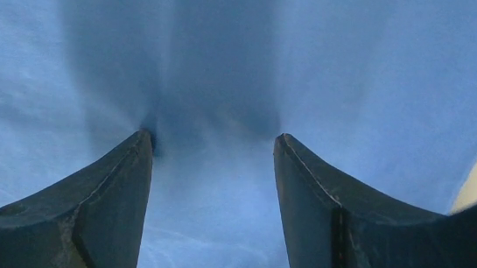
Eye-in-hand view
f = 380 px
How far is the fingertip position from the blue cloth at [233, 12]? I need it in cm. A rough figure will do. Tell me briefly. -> About 5 centimeters from the blue cloth at [233, 12].
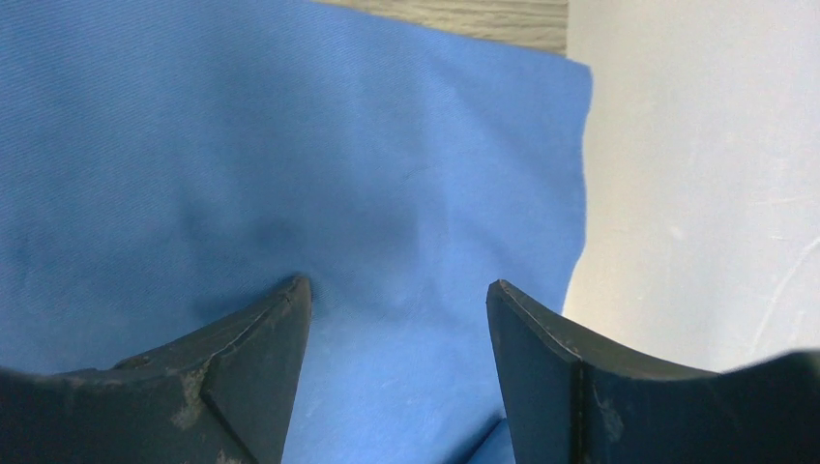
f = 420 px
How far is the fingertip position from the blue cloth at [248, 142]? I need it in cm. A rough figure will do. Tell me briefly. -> About 7 centimeters from the blue cloth at [248, 142].
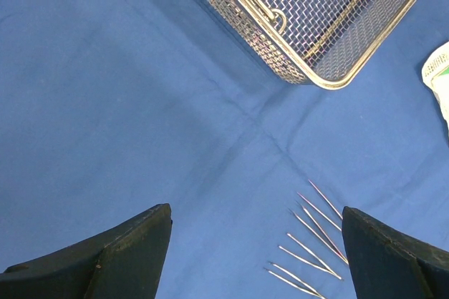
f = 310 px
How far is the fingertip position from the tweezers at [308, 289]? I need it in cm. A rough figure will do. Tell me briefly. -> About 24 centimeters from the tweezers at [308, 289].
